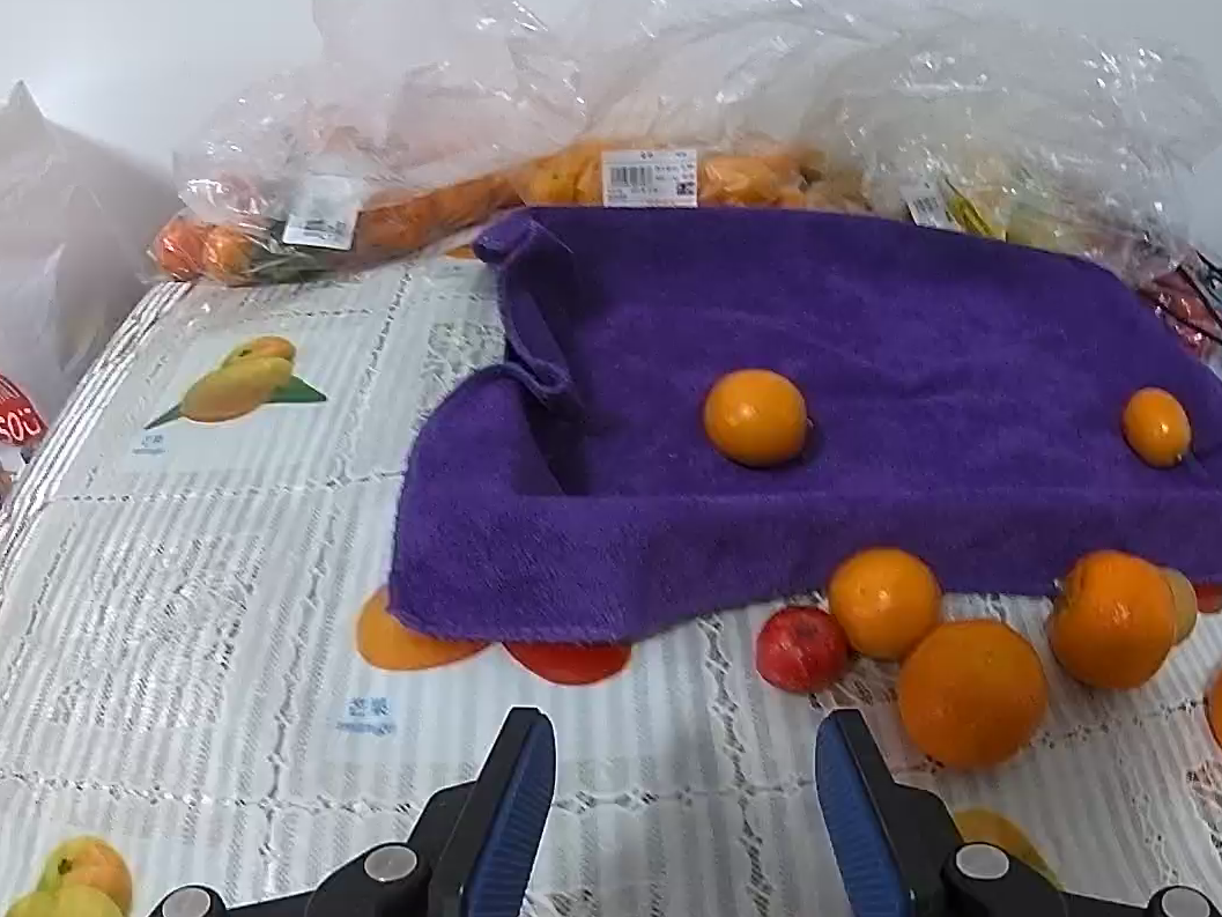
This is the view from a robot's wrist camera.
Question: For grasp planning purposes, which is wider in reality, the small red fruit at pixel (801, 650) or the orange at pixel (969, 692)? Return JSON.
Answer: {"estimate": "orange"}

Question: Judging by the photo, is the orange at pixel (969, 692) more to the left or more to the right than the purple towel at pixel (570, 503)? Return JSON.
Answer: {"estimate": "right"}

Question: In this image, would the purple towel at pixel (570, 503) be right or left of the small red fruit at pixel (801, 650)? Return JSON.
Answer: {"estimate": "left"}

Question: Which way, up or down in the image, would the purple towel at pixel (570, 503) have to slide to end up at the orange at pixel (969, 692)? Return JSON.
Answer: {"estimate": "down"}

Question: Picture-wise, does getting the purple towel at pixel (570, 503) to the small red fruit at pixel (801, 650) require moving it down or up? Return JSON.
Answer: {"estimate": "down"}

